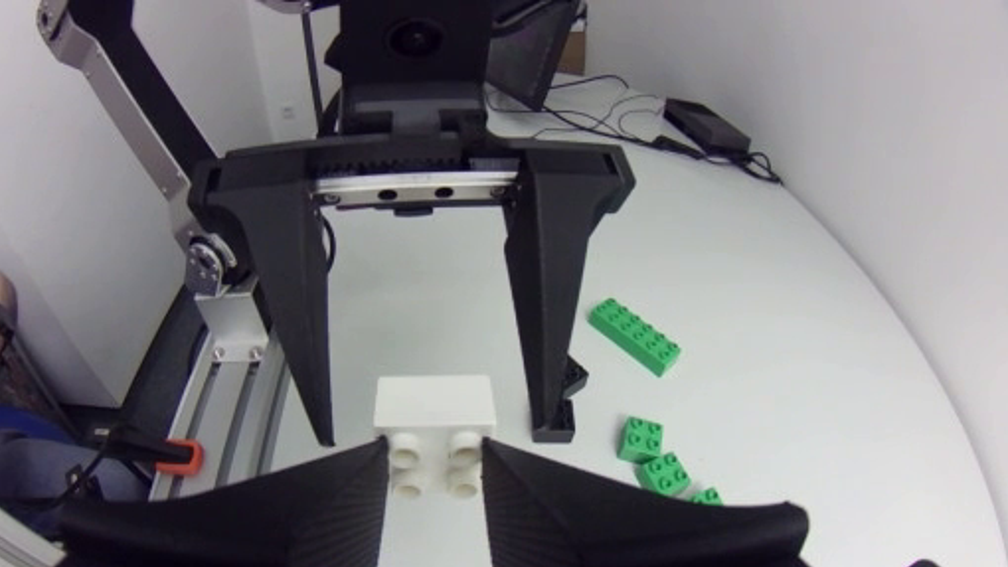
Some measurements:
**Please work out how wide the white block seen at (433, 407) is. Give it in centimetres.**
Something like 2.7 cm.

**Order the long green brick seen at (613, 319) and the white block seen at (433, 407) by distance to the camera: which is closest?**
The white block is in front.

